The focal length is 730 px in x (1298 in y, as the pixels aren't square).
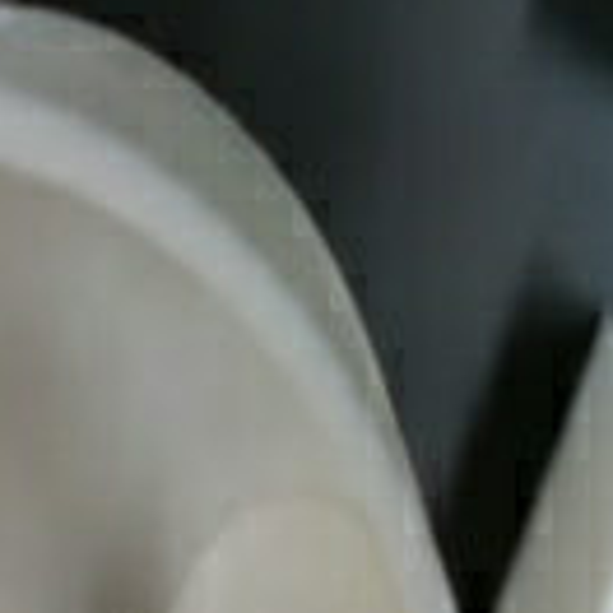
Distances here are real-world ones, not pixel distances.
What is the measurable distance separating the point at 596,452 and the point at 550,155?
1.36 inches

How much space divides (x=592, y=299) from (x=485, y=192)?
0.027 metres

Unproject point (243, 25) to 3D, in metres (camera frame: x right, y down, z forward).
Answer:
(-0.012, -0.031, 0.143)

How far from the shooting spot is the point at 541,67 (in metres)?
0.150

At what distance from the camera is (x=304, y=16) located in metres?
0.144

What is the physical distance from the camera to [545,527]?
0.158 metres

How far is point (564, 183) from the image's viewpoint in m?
0.154

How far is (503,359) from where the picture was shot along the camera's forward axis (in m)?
0.159

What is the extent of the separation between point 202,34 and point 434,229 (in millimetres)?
52

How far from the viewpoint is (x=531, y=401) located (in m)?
0.161

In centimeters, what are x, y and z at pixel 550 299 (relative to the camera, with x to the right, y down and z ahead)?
(5.1, -0.1, 15.7)

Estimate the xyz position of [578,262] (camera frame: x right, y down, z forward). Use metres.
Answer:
(0.056, -0.005, 0.157)

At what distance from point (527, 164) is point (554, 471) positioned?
38 millimetres

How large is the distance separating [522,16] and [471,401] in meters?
0.046

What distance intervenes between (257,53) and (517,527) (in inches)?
3.22

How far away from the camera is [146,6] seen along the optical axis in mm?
141

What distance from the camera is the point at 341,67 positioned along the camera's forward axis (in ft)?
0.479

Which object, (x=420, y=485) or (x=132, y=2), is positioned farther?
(x=420, y=485)

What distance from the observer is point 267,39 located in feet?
0.472
